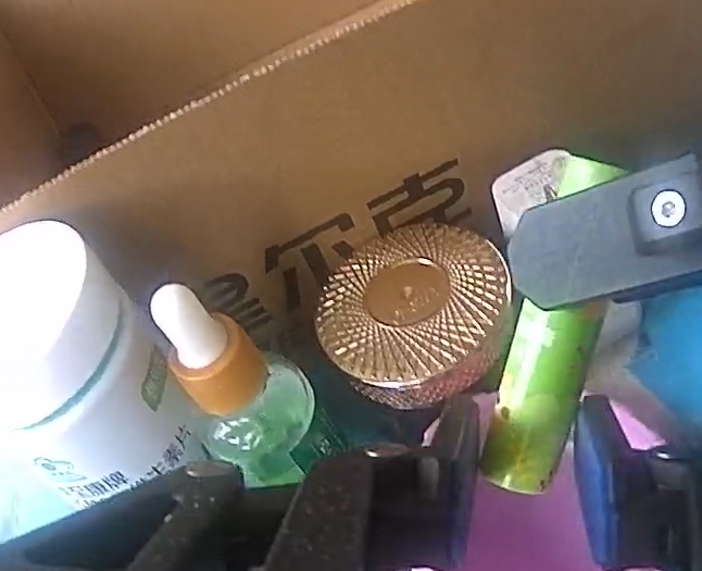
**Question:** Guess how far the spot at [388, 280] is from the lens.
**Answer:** 0.239 m

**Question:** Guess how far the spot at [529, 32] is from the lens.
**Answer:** 0.225 m

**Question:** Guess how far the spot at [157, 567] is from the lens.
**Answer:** 0.079 m

